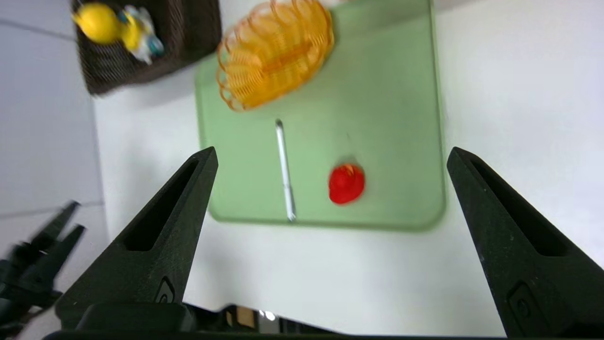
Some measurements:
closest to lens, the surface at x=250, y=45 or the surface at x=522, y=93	The surface at x=522, y=93.
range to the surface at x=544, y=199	26.9 centimeters.
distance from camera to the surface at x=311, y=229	41.2 centimeters.
